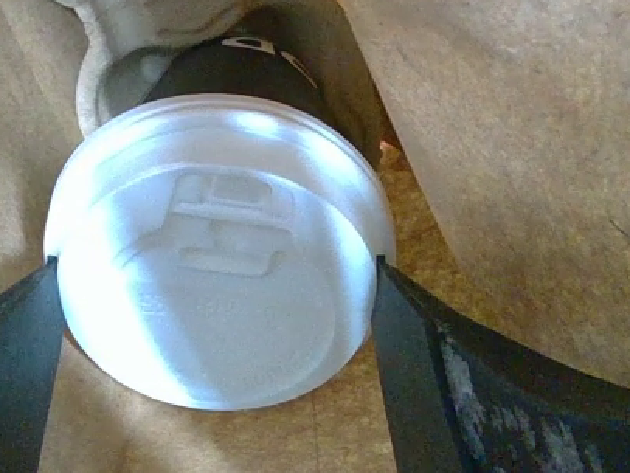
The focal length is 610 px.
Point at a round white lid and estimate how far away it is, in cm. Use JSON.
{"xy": [218, 230], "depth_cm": 13.5}
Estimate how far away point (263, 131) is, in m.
0.132
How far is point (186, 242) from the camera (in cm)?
13.7
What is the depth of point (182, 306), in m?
0.146
